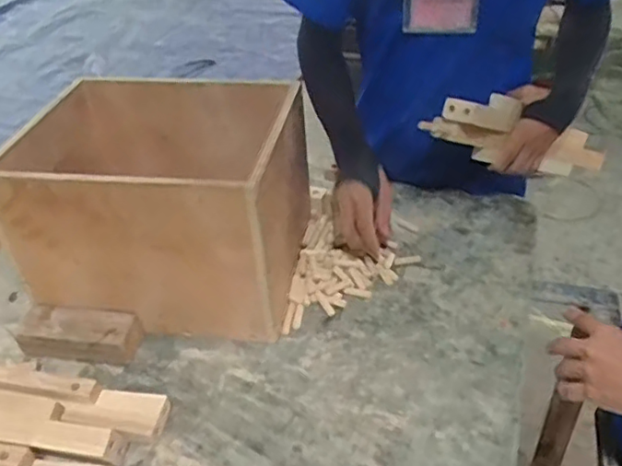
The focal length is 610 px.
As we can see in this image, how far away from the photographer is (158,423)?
67.4cm

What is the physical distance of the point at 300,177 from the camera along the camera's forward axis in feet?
2.915

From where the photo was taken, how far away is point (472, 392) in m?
0.686

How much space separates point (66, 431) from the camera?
0.626 metres

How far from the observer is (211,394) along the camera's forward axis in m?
0.704

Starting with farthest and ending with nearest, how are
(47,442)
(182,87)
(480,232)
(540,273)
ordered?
(540,273)
(480,232)
(182,87)
(47,442)

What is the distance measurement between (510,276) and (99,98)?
633 millimetres

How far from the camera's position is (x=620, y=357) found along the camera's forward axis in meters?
0.538

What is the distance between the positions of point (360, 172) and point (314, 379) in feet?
0.998

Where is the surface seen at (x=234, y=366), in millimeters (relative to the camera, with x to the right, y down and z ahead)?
(-92, 162, 737)

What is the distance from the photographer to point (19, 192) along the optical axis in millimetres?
680

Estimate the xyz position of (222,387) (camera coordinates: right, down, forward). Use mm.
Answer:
(-104, 181, 713)

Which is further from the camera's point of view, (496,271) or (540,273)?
(540,273)

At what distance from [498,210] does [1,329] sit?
737 millimetres

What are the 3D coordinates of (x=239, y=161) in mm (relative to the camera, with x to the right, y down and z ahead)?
(-104, -104, 883)

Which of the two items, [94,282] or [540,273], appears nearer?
[94,282]

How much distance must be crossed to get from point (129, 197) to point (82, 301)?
0.189m

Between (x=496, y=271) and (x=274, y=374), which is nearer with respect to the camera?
(x=274, y=374)

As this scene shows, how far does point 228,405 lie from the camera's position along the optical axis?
69.2cm

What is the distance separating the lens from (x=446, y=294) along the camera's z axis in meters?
0.820

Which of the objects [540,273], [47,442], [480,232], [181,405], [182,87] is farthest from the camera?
[540,273]

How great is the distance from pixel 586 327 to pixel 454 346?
179 millimetres

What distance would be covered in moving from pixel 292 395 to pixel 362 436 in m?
0.095
